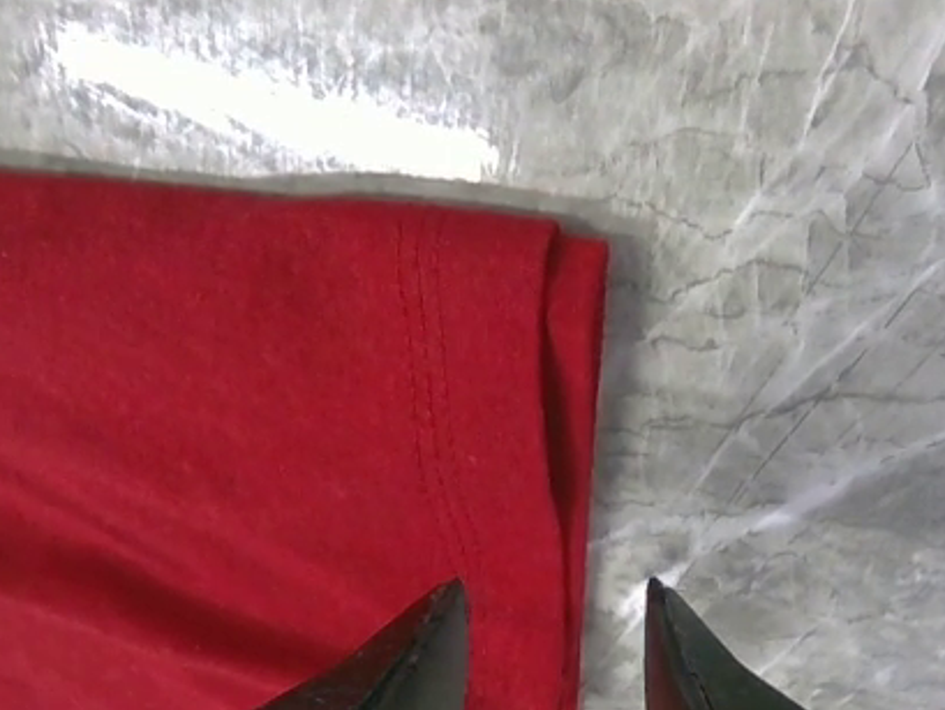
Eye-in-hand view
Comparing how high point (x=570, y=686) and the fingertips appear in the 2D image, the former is lower.
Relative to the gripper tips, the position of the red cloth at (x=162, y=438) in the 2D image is higher.
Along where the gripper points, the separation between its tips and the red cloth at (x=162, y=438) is 4.3 centimeters.
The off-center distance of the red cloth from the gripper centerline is 8.0 centimeters left.
